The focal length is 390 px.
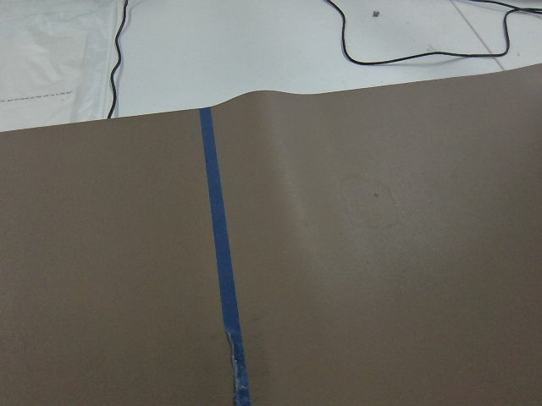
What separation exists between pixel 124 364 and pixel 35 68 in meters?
0.468

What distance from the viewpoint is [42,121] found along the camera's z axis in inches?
18.81

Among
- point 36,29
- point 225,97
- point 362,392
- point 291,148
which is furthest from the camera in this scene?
point 36,29

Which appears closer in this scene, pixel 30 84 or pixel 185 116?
pixel 185 116

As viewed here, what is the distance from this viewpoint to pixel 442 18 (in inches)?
23.71

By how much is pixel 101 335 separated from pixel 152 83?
1.202 feet

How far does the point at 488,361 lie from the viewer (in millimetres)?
236

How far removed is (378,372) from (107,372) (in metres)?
0.160

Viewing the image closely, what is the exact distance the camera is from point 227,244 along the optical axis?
27.8cm

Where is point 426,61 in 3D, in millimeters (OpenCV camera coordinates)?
(216, -201, 548)

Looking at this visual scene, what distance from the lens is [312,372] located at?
23.2cm

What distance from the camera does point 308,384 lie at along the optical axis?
229 mm

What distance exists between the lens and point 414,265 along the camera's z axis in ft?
0.887

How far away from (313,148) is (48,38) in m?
0.470

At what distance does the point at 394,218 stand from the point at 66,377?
23.7cm

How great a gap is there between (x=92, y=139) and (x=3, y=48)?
1.180ft

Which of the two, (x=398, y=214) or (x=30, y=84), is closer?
(x=398, y=214)

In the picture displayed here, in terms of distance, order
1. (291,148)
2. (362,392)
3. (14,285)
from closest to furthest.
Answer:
(362,392) → (14,285) → (291,148)

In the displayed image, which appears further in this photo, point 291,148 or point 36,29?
point 36,29

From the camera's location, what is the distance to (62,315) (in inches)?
9.83

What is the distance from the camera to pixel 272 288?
26.0cm

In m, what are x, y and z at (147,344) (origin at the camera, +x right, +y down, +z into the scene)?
(-0.075, 0.085, 0.240)

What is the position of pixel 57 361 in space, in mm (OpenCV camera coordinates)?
(-128, 94, 235)
